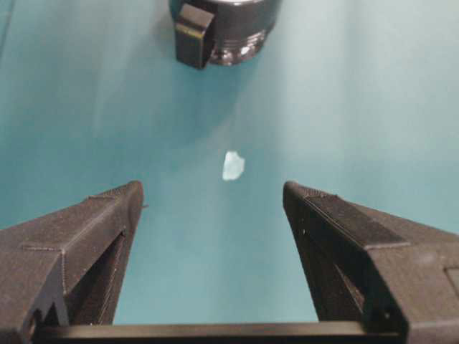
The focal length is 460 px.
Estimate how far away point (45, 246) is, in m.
0.095
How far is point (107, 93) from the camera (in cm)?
28.5
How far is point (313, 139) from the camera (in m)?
0.285
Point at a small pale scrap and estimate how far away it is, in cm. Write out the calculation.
Position in the image: (232, 164)
Edge pixels: (233, 150), (233, 180)
Span in the image = 180 - 150 = 30 px
Physical span ≈ 1.8 cm
Depth = focal length * physical span / span in the image = 460 * 1.8 / 30 = 27.6 cm
